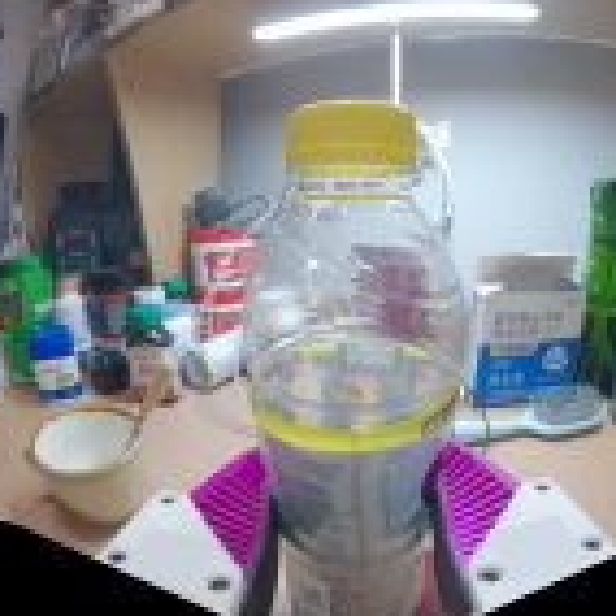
camera depth of the white bowl at (84, 457):
25.1 cm
camera depth of the point at (501, 431):
30.5 cm
camera depth of the point at (544, 167):
48.0 cm
camera depth of the point at (71, 67):
43.0 cm
